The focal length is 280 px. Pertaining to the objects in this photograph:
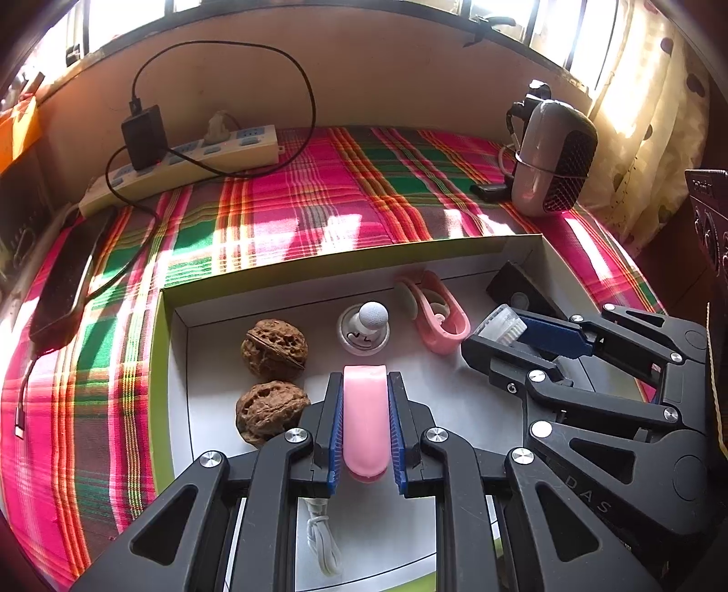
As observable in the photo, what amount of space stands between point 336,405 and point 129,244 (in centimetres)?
22.9

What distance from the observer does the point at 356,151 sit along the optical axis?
29.4 centimetres

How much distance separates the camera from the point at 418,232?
20.6cm

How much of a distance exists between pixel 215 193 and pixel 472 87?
16.48 inches

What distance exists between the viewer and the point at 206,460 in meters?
0.062

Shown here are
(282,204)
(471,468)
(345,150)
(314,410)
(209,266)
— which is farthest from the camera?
(345,150)

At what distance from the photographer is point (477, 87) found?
1.068 feet

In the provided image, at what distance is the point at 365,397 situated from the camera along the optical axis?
103 mm

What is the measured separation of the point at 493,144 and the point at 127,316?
556 millimetres

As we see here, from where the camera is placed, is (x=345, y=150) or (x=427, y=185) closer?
(x=427, y=185)

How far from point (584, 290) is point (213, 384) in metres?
0.225

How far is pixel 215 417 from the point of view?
112mm

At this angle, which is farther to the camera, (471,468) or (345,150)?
(345,150)

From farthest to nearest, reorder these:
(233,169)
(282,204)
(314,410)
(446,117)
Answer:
(446,117) → (233,169) → (282,204) → (314,410)

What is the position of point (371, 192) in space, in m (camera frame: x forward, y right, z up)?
(0.237, 0.007, 0.105)

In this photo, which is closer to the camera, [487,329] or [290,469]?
[290,469]

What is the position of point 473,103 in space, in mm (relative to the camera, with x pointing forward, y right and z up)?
(352, 186, 348)

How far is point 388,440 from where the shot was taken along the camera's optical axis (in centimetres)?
9.3

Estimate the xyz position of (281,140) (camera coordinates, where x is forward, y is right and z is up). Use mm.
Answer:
(299, -104, 214)

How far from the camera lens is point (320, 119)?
1.094ft

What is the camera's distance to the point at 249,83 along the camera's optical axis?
25.4cm

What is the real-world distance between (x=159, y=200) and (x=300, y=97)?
0.757 ft

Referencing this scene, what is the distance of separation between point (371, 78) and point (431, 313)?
1.200ft
